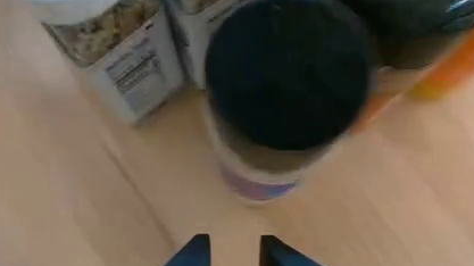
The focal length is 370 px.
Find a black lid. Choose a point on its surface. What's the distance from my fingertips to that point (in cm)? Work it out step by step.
Where the fingertips would meet: at (236, 248), depth ≈ 10.9 cm
Black lid: at (290, 56), depth ≈ 9.5 cm
Forward = object depth − fingertip depth = 9.5 − 10.9 = -1.4 cm
Right of the fingertips ≈ 1.3 cm
Down from the fingertips ≈ -5.2 cm
Straight-line distance = √(forward² + right² + down²) = √((-1.4)² + 1.3² + (-5.2)²) = 5.5 cm
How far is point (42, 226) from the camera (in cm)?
25.7
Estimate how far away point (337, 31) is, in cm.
9.4
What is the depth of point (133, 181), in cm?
25.8
